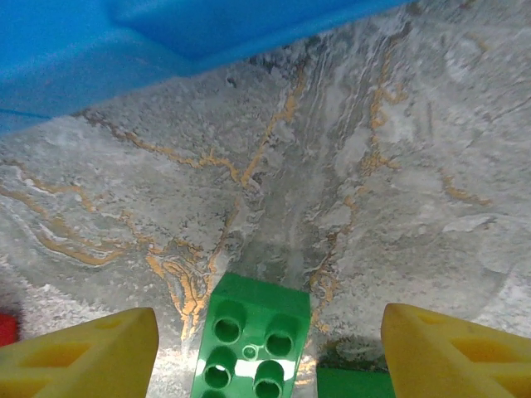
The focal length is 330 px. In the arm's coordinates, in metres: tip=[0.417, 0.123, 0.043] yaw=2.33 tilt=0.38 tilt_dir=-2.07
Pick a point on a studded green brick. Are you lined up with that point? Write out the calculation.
Studded green brick: pixel (253, 336)
Where the gripper would land: (272, 312)
Gap right in the picture ~ -0.007 m
Gap up in the picture ~ -0.009 m
Picture right, in the arm's axes = (cos(yaw), sin(yaw)) = (cos(2.33), sin(2.33)) = (-0.688, 0.725)
Picture up, in the arm's axes = (-sin(yaw), cos(yaw)) = (-0.725, -0.688)
Move = gap right * picture right + gap up * picture up = -0.007 * (-0.688, 0.725) + (-0.009) * (-0.725, -0.688) = (0.011, 0.001) m
Target = tip + move = (0.417, 0.123) + (0.011, 0.001) = (0.428, 0.124) m
Length of the move = sqrt(0.011**2 + 0.001**2) = 0.011 m
Lined up (within 0.02 m)? 0.011 < 0.02, so yes
